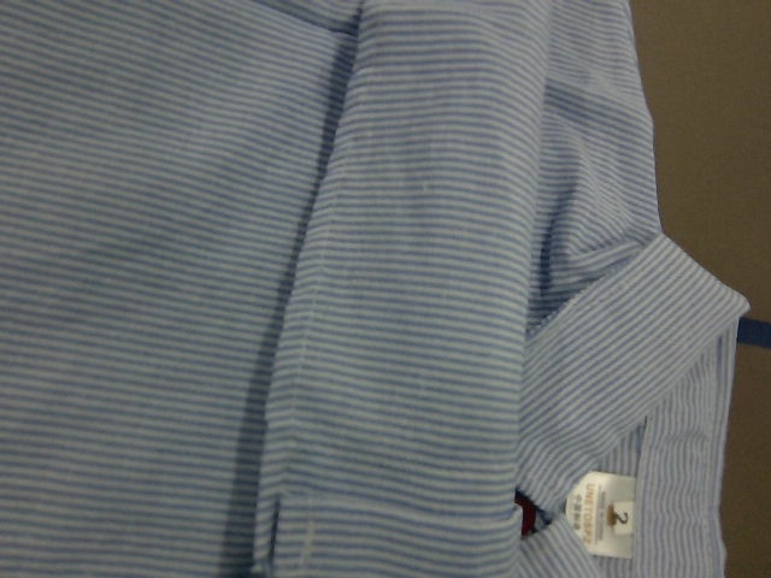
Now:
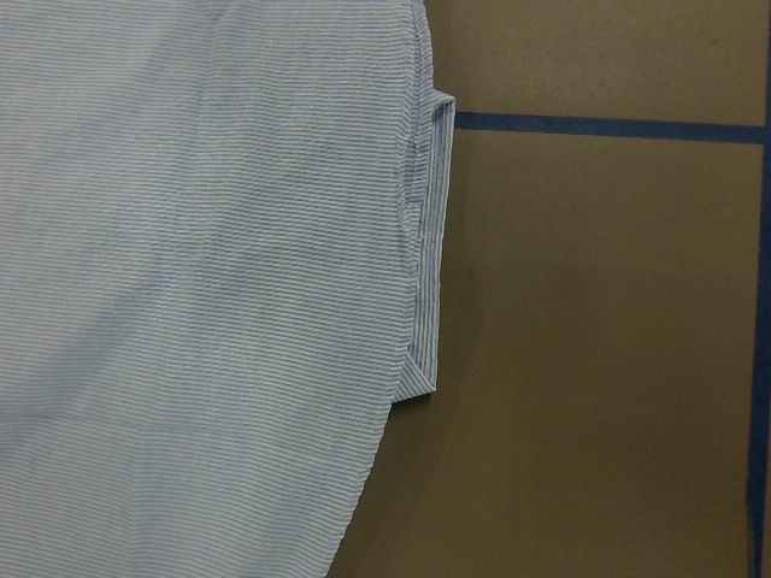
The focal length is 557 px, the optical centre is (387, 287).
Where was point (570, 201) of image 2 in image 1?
out of view
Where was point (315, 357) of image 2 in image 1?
out of view
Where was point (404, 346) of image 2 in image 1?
out of view
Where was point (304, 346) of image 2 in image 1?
out of view
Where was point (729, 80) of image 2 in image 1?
out of view
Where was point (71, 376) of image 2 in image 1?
out of view
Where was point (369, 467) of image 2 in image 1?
out of view
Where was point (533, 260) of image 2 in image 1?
out of view
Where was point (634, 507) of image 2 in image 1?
out of view
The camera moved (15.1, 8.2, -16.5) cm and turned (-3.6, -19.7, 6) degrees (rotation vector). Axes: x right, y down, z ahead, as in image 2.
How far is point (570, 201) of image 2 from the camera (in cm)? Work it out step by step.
Same point in image 1: out of view, so can't triangulate
Depth: about 30.4 cm
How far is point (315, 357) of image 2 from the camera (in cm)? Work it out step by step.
Same point in image 1: out of view, so can't triangulate
Depth: about 30.2 cm
